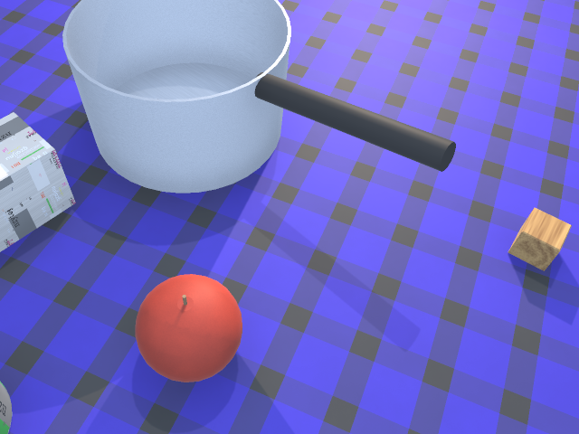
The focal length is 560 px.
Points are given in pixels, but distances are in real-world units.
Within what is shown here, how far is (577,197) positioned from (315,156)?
0.258 m

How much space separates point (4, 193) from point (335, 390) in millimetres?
302

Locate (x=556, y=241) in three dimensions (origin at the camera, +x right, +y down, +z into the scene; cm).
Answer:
(22.5, 2.1, 47.8)

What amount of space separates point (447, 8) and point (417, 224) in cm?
36.9

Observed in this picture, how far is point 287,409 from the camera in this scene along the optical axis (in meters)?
0.411

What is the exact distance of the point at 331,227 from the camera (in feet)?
1.688

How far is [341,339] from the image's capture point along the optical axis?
1.469ft

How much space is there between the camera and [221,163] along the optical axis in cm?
50.7

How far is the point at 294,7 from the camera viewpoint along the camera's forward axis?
726 mm

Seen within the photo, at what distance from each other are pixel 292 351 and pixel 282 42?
0.947ft

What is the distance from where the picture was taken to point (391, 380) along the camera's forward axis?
430mm

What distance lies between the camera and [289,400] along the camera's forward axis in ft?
1.362

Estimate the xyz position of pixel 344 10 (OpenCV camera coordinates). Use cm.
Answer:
(7.1, -26.8, 72.8)

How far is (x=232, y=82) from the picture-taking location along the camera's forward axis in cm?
62.3

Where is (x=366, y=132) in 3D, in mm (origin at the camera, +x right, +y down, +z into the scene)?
(56, -62, 410)

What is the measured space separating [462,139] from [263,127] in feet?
0.727

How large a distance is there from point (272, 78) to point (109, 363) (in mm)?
259

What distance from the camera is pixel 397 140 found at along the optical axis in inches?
15.61
